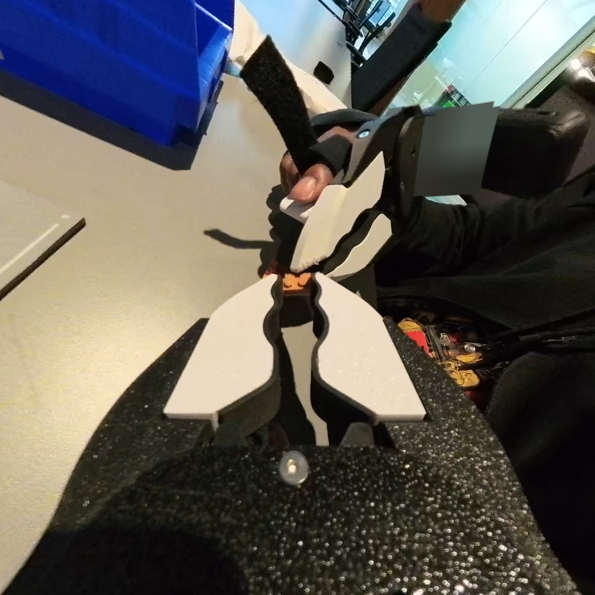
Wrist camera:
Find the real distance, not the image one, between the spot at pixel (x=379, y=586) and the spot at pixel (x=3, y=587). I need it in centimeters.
My estimate is 12.6 centimeters.
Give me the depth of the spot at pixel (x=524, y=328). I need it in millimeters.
It's roughly 241 millimeters from the lens.
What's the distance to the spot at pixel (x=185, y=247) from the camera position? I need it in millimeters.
Maybe 178 millimeters.
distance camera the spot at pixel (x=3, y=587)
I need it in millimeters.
About 80 millimeters from the camera.
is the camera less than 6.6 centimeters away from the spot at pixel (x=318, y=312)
No
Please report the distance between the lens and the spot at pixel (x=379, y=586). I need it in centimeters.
Roughly 3.6 centimeters from the viewpoint.
